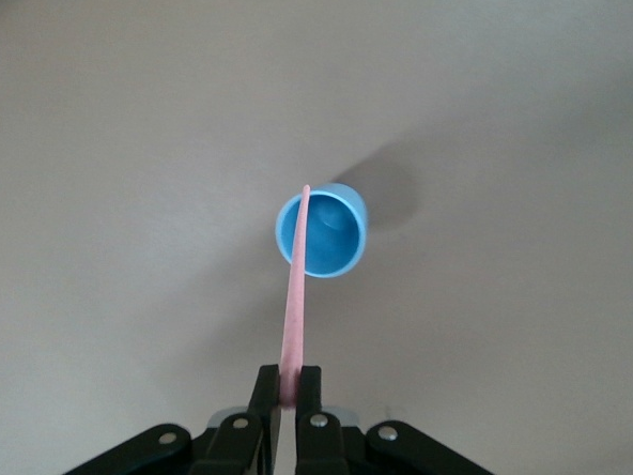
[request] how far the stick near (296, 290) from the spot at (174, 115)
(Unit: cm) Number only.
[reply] 34.8
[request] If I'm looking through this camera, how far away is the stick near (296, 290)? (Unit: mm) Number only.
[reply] 198
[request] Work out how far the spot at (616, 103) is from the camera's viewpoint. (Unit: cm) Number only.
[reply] 37.4
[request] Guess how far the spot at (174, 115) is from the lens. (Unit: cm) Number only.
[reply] 46.6
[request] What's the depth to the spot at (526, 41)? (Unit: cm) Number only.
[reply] 37.4
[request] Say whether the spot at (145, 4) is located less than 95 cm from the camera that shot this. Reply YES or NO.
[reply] YES.
